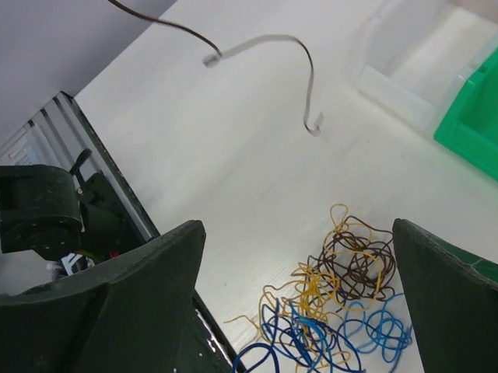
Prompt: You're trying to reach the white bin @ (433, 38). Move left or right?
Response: right

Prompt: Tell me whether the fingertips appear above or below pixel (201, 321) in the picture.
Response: above

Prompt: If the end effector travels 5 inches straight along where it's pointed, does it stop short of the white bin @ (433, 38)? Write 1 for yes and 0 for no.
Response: 1

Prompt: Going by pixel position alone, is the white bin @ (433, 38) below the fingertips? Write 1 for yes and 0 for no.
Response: 0

